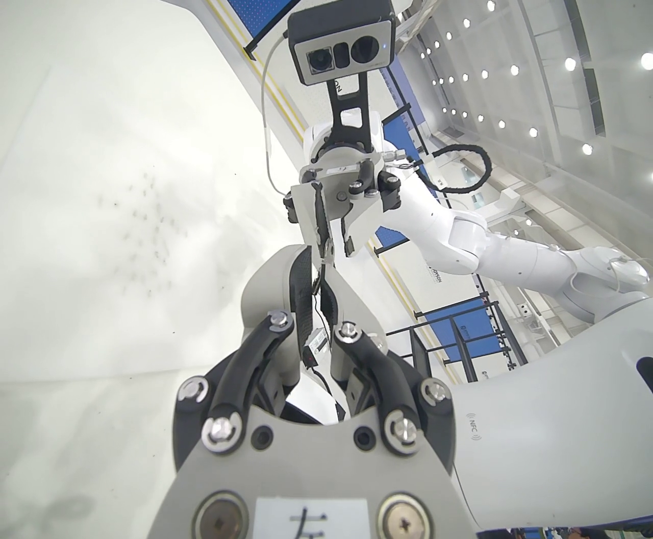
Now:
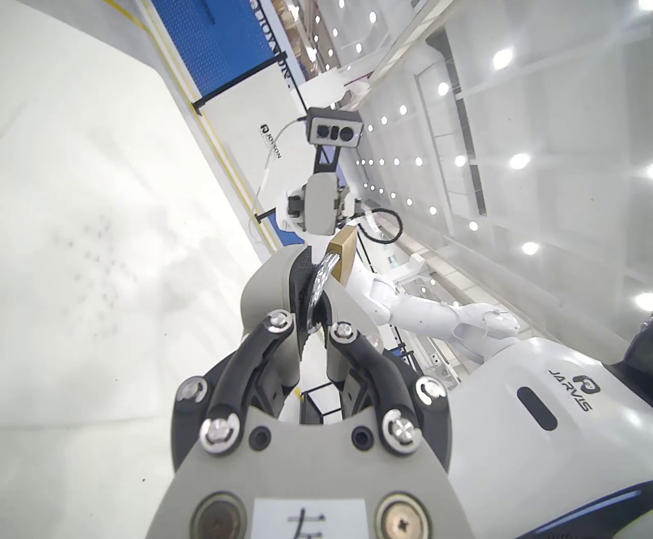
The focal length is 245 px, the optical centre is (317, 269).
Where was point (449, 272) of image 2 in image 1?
[551, 210]
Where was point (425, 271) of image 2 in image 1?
[519, 210]
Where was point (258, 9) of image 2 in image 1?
out of view
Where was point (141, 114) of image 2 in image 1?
[177, 59]
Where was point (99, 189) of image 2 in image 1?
[139, 145]
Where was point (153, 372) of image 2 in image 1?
[211, 324]
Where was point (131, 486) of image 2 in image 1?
hidden
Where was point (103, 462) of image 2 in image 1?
[166, 408]
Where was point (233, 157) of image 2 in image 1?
[291, 101]
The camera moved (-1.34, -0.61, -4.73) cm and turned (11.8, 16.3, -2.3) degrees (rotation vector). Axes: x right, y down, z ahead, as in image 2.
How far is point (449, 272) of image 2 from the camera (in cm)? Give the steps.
In image 1: (551, 210)
Lens distortion: too large to triangulate
Estimated depth ≈ 594.5 cm
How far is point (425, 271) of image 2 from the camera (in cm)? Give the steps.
In image 1: (519, 210)
Lens distortion: too large to triangulate
Estimated depth ≈ 636.8 cm
